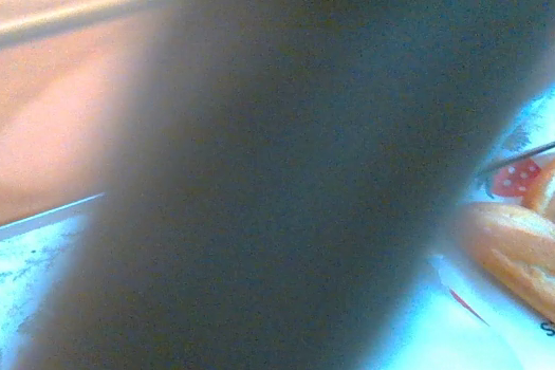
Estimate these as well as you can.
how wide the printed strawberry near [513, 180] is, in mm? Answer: 33 millimetres
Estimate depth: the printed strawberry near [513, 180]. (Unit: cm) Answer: 42.4 centimetres
